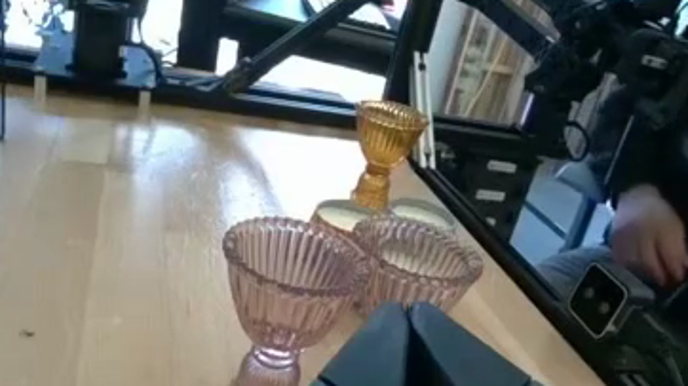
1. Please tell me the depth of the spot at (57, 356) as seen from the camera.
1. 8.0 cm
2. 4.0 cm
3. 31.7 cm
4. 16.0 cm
3.
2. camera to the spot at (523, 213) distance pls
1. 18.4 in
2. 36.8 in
2.
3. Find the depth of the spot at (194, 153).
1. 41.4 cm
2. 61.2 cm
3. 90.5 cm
2.
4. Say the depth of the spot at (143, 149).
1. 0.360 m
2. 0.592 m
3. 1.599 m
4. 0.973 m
2.
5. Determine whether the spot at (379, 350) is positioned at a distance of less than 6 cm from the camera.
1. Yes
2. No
2.
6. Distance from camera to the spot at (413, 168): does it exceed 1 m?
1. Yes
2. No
2.
